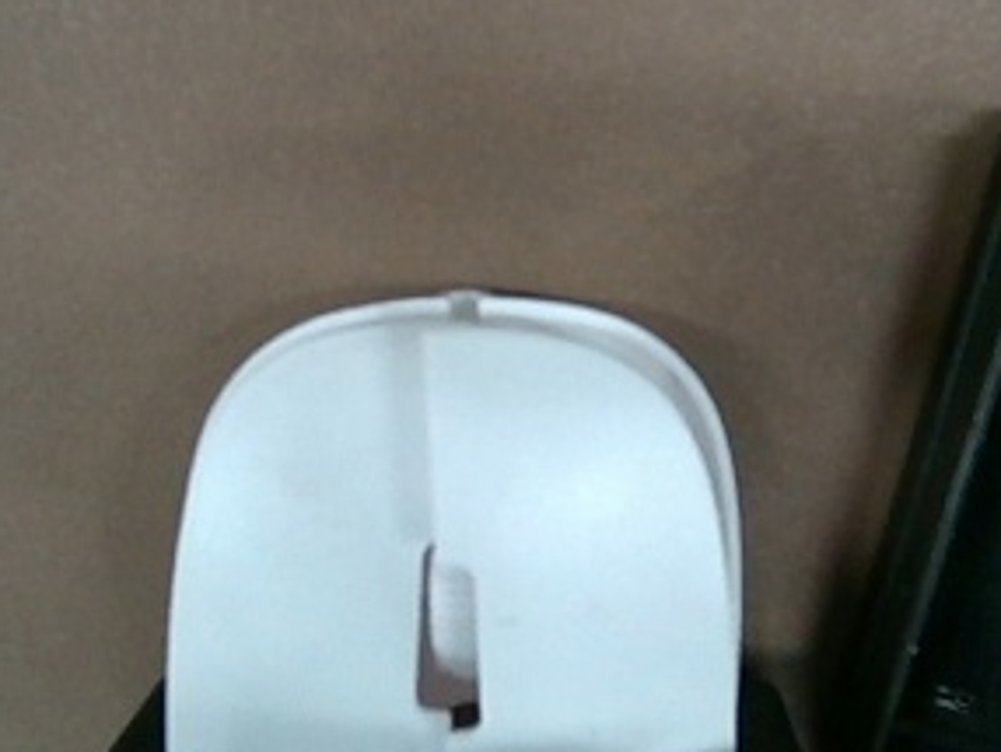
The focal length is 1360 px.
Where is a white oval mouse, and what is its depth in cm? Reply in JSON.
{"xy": [456, 624], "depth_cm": 12.8}
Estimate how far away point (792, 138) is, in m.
0.136
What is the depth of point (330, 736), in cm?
12.9
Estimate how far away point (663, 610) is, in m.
0.128
